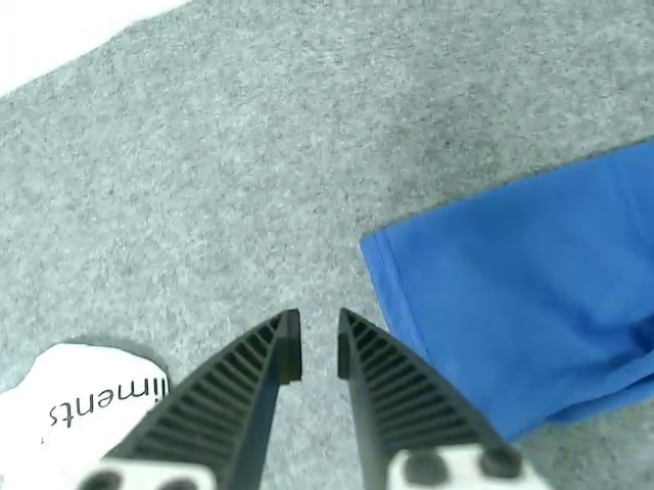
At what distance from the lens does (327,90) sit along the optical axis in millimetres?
337

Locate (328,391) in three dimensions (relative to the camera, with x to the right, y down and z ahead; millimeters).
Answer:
(2, 96, 305)

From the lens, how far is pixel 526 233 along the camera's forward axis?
0.288 m

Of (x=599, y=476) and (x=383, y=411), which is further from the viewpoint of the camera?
(x=599, y=476)

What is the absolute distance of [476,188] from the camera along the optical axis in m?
0.305

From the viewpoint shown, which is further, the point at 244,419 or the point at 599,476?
the point at 599,476

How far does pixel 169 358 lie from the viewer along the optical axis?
0.331 meters

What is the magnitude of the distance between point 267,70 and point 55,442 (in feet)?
0.966

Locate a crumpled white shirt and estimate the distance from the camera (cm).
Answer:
[88, 403], 30.7 cm

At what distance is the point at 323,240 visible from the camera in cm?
32.1

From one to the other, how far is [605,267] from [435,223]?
0.102m

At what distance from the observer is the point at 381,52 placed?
333 millimetres

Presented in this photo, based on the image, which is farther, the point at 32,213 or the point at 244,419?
the point at 32,213

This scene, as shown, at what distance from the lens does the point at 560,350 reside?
27.5cm

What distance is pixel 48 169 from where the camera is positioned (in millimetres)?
377

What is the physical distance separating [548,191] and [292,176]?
16.9cm

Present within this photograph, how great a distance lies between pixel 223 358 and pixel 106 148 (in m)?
0.317

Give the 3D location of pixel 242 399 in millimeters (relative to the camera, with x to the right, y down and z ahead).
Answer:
(-17, 32, 96)
